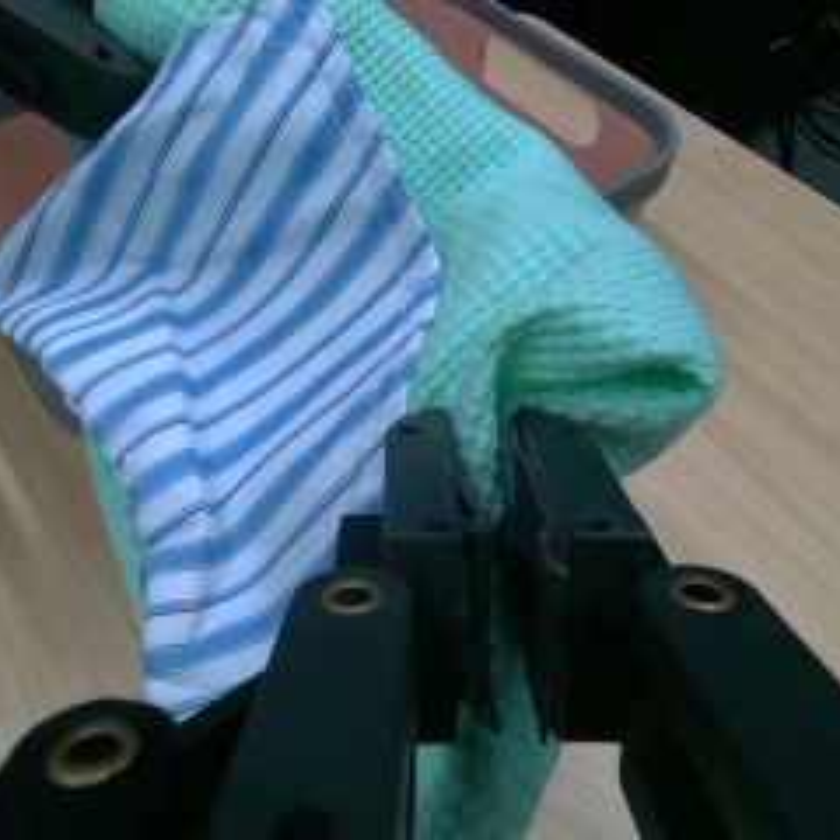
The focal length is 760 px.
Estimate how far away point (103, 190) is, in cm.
13.2
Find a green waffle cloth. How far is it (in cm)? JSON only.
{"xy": [572, 337], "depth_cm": 9.3}
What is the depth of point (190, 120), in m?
0.124
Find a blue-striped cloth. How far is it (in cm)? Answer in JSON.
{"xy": [211, 281], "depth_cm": 13.8}
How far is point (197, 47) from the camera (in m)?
0.123
